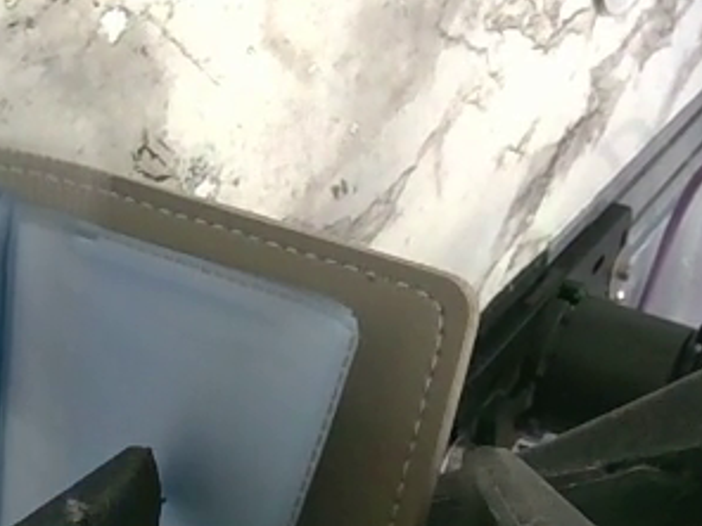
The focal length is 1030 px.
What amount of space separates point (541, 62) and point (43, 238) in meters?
0.253

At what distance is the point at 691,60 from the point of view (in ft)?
1.840

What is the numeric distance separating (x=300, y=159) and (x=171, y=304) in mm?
112

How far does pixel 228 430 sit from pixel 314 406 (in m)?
0.014

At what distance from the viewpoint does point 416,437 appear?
133mm

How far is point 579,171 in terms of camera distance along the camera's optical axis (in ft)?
1.454

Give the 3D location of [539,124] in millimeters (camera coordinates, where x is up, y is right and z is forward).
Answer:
(50, 69, 382)

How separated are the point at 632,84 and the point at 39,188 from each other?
1.198 feet

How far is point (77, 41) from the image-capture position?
0.174 m

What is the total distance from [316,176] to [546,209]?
18.7cm

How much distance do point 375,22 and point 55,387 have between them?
140mm

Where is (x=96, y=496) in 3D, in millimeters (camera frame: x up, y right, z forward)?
(-27, -29, 117)

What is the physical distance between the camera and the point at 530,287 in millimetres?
424

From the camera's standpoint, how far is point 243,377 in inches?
5.31

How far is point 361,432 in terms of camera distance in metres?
0.135

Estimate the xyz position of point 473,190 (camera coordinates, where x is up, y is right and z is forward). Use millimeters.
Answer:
(24, 41, 345)

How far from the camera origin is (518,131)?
36.4 cm

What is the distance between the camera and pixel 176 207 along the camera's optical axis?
0.472 feet
